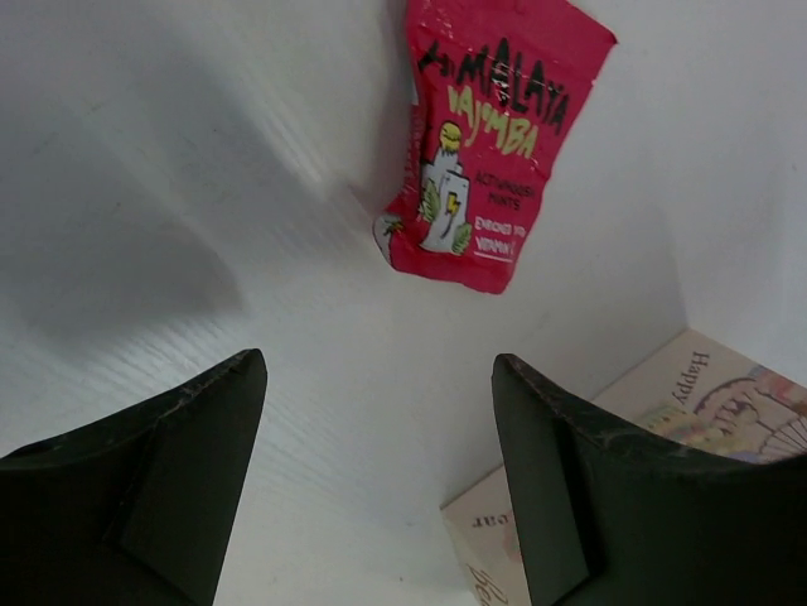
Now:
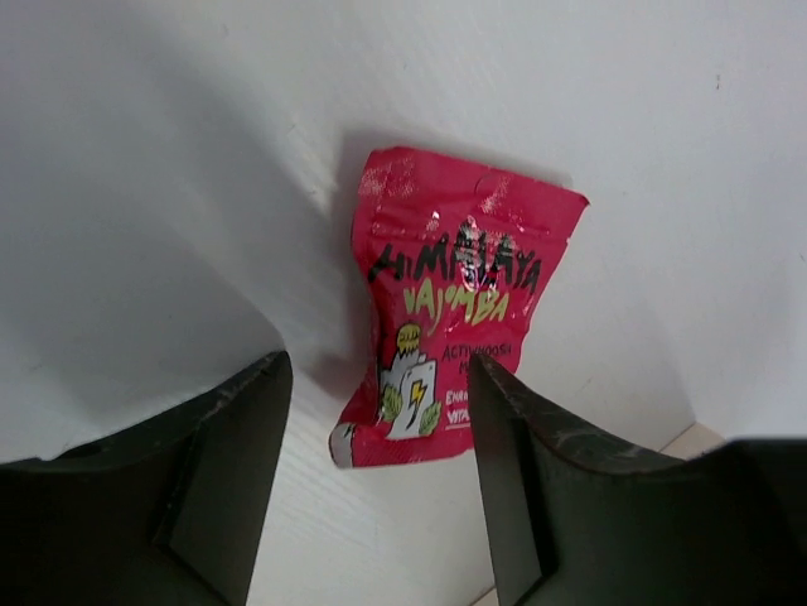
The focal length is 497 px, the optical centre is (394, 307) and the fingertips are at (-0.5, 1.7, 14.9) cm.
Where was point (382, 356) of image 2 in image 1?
[424, 150]
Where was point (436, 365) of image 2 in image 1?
[469, 185]
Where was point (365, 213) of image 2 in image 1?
[417, 4]
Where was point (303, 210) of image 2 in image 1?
out of view
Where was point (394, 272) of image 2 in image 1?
[440, 67]
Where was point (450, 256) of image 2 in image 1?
[488, 72]
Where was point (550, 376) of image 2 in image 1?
[564, 240]
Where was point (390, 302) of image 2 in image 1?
[435, 96]
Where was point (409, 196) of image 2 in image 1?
out of view
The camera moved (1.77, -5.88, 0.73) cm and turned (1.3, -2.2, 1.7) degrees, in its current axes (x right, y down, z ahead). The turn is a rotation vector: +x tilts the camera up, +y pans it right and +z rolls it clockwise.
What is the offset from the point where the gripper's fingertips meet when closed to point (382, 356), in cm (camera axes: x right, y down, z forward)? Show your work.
Match in image 1: (424, 150)
Lens distortion: small
Corrected for the turn = (424, 150) rotated by (-1.3, 2.2, -1.7) degrees = (438, 161)
Disparity in y = 161 - 356 = -195 px
Pixels from centre = 161 - 307 = -146 px
Depth = (focal length * move down - pixels from centre * move ahead) / disparity = (497 * (-5.88) - (-146) * 0.73) / (-195) = (-2922.36 - (-106.58)) / (-195) = -2815.78 / (-195) = 14.4 cm
Right of the camera = (x - centre x) * depth / focal length = (382 - 394) * 14.4 / 497 = -0.3 cm
Down from the camera = (y - centre y) * depth / focal length = (356 - 307) * 14.4 / 497 = 1.4 cm
From the fingertips = (right, down, depth) - fingertips = (-0.3, 1.4, 14.4) - (-0.5, 1.7, 14.9) = (0.2, -0.3, -0.5) cm
Between the fingers? yes
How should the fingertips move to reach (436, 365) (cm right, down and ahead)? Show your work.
Match in image 1: (469, 185)
Lens distortion: small
Corrected for the turn = (469, 185) rotated by (-1.3, 2.2, -1.7) degrees = (485, 194)
Disparity in y = 194 - 365 = -171 px
Pixels from centre = 194 - 307 = -113 px
Depth = (focal length * move down - pixels from centre * move ahead) / disparity = (497 * (-5.88) - (-113) * 0.73) / (-171) = (-2922.36 - (-82.49)) / (-171) = -2839.87 / (-171) = 16.6 cm
Right of the camera = (x - centre x) * depth / focal length = (436 - 394) * 16.6 / 497 = 1.4 cm
Down from the camera = (y - centre y) * depth / focal length = (365 - 307) * 16.6 / 497 = 1.9 cm
From the fingertips = (right, down, depth) - fingertips = (1.4, 1.9, 16.6) - (-0.5, 1.7, 14.9) = (1.9, 0.2, 1.7) cm
Between the fingers? maybe
